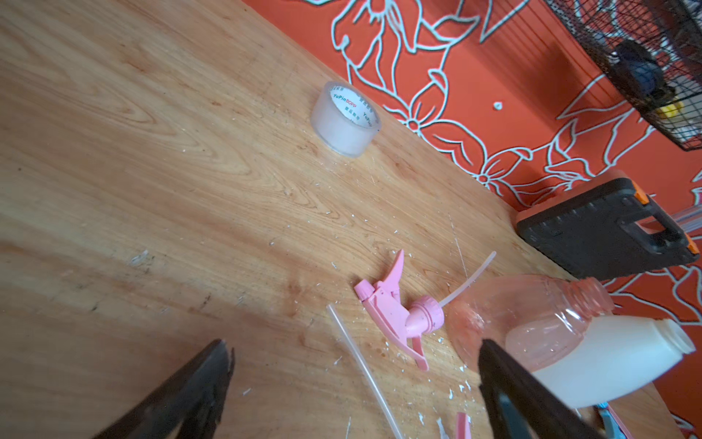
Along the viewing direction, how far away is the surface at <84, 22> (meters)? Its depth is about 0.23 meters.
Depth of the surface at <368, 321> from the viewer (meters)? Close to 0.22 meters.
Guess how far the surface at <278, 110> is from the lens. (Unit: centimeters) Somewhere near 31 centimeters.
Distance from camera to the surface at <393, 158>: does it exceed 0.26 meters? Yep.
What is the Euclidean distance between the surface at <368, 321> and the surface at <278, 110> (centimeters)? I get 26 centimeters.
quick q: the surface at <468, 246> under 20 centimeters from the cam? Nope.
